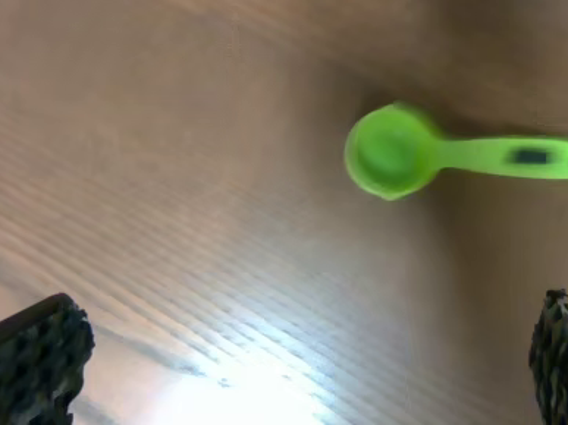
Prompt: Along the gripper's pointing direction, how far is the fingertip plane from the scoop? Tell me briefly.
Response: Approximately 6.0 inches.

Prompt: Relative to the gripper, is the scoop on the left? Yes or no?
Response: No

